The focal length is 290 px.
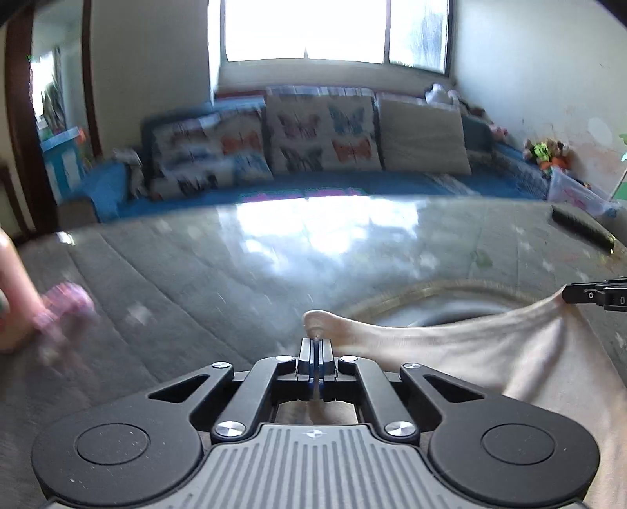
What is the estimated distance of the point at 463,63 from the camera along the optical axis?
1.90 metres

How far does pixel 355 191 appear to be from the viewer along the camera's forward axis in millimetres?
1287

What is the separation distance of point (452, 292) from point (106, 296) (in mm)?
342

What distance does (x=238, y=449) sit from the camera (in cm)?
5.2

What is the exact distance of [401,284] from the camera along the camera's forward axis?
265 mm

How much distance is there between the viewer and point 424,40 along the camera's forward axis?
1.94 meters

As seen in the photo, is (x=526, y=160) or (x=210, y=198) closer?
(x=210, y=198)

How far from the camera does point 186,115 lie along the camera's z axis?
1350 millimetres

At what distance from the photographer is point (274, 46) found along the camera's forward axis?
184.8 centimetres

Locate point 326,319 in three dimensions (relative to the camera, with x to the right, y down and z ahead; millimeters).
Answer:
(6, 29, 189)

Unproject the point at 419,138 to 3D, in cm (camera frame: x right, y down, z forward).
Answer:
(61.7, -82.2, 153.8)

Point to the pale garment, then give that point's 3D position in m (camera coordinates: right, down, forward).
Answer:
(490, 352), at (0.130, 0.058, 0.184)

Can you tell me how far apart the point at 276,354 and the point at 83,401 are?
15.9 centimetres

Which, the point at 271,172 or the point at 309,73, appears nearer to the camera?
the point at 271,172

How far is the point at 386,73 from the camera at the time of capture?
202.0 centimetres

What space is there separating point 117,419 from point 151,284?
0.756 feet

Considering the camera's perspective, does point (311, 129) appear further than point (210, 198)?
Yes

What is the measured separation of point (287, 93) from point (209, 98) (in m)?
0.50
